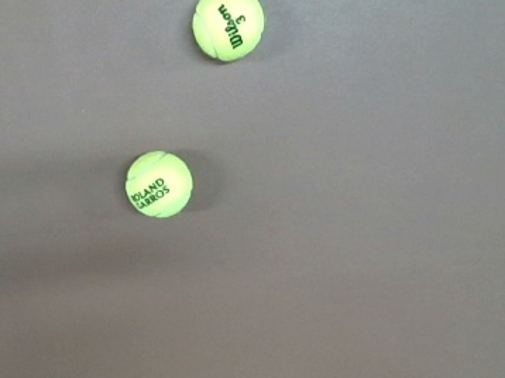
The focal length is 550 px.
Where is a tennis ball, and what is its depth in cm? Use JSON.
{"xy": [227, 24], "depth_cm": 49.7}
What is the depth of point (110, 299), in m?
0.641
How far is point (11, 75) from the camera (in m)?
0.573
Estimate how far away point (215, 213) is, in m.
0.611
